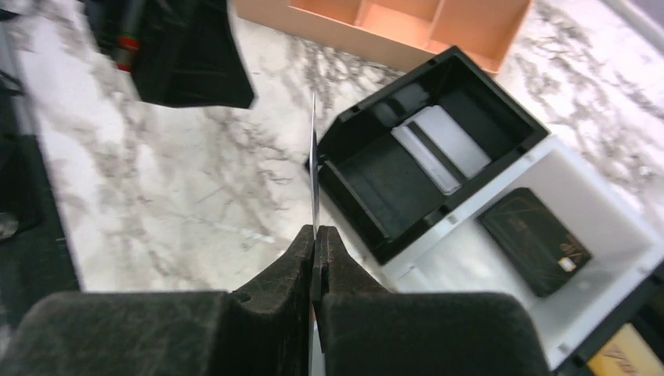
What is the distance between the spot at pixel column 189, row 334 and the spot at pixel column 216, row 170, measured point to point? Use centimeters. A rough figure will do.

Looks like 34 cm.

camera to the spot at pixel column 598, row 165 distance pls
Use centimeters. A rough figure will do.

That's 36 cm.

Which is the far one, the spot at pixel column 216, row 170 or the spot at pixel column 189, row 334?

The spot at pixel column 216, row 170 is farther.

Checking: how far is the spot at pixel column 246, row 82 from my camera right now? Use centimeters. A rough figure will do.

Looks like 23 cm.

What depth would a depth sensor at the camera report for the spot at pixel column 366, row 52? Use centimeters. A rough figure will do.

That's 40 cm.

Given 63 cm, is the spot at pixel column 564, row 193 nearer the camera than that?

Yes

Measure the straight-line distance from the spot at pixel column 246, row 82 to the spot at pixel column 366, row 52. Use centimeters. A rough figure will do.

About 21 cm, straight-line.

Estimate the camera's range to the spot at pixel column 488, row 178. Use centimeters. A rough figure will do.

It's roughly 27 cm from the lens.

